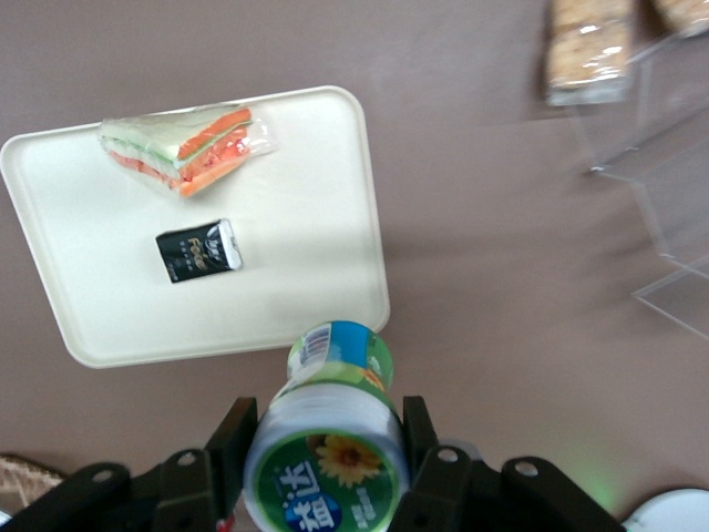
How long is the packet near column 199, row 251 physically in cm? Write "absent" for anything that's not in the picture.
7.5cm
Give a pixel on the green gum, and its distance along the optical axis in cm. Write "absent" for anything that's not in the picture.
column 330, row 439, 12.8cm
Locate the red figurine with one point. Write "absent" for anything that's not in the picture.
absent
